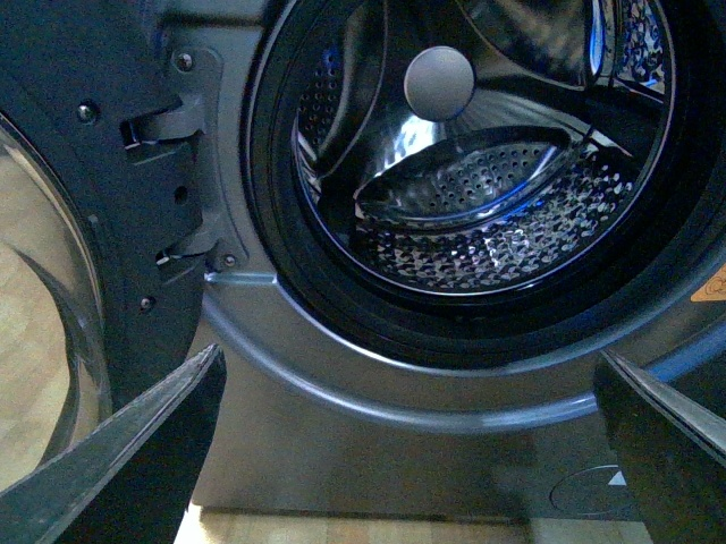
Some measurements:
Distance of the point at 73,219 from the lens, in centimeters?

It's 22 cm away.

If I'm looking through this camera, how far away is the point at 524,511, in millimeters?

About 553 mm from the camera.

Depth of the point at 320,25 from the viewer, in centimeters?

The point at 320,25 sits about 28 cm away.

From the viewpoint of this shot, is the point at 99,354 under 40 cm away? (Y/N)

Y

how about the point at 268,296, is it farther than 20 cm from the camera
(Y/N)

Y

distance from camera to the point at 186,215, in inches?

Around 12 in.

